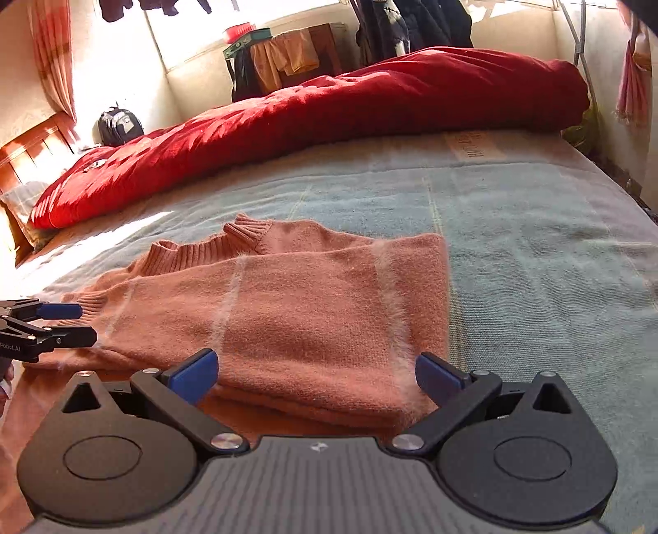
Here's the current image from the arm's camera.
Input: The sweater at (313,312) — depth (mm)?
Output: About 194 mm.
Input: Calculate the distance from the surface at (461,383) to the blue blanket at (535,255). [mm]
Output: About 187 mm.
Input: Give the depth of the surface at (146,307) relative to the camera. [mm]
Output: About 247 mm.
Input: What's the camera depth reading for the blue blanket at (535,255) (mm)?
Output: About 209 mm.
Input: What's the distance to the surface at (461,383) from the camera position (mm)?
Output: About 89 mm.
